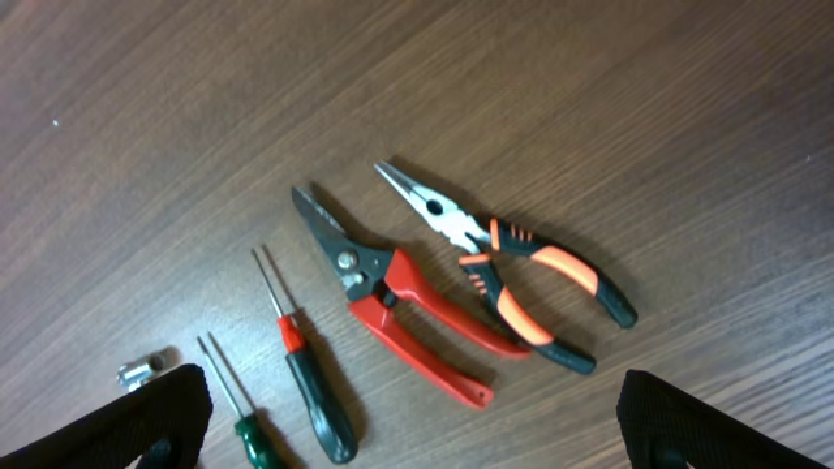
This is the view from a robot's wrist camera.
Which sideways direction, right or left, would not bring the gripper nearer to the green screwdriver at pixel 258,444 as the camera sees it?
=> Right
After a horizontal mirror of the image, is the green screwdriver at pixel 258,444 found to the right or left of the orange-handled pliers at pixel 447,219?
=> Right
